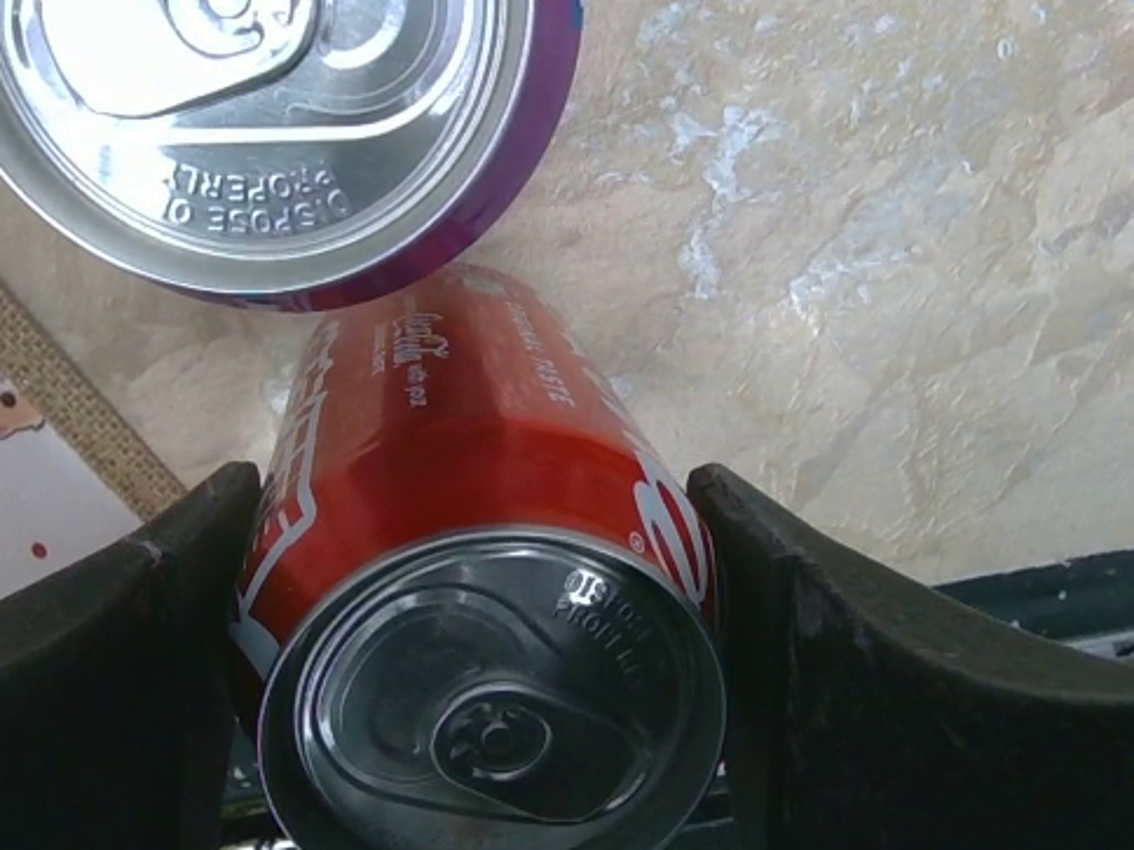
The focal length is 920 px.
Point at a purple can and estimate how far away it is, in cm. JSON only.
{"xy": [263, 50], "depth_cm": 8.1}
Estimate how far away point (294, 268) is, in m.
0.09
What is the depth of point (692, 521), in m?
0.11
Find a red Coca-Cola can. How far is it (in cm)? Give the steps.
Pixel: (481, 680)
Endpoints: (235, 620), (712, 563)
Apparent span = sqrt((712 - 235)^2 + (620 - 563)^2) = 480 px
True span ≈ 5.3 cm
Depth = focal length * true span / apparent span = 920 * 5.3 / 480 = 10.2 cm
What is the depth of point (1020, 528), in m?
0.23
